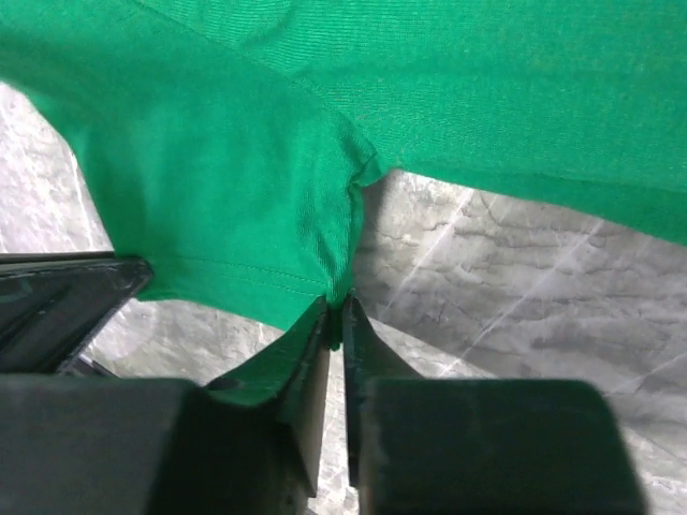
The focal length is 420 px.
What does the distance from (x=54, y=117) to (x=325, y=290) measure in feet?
0.505

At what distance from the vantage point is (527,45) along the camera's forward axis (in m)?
0.081

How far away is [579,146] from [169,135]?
0.140m

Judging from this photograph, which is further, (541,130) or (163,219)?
(163,219)

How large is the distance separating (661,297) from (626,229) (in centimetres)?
1.9

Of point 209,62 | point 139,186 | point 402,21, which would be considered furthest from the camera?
point 139,186

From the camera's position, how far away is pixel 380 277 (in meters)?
0.141

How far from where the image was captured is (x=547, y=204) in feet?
0.328

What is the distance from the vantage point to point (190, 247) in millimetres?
189

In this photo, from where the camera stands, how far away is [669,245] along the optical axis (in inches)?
3.54

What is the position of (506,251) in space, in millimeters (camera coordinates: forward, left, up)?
(112, -41, 1)

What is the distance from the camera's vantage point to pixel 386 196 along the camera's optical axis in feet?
0.405

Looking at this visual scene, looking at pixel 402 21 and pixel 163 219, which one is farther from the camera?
pixel 163 219

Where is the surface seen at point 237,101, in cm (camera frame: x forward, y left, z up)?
(13.3, 3.6, 4.9)

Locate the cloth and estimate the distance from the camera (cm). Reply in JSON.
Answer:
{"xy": [215, 193], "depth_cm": 16.3}

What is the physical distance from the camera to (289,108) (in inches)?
4.91

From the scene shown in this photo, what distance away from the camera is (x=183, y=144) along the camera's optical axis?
0.519ft

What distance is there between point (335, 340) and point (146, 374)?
0.817ft
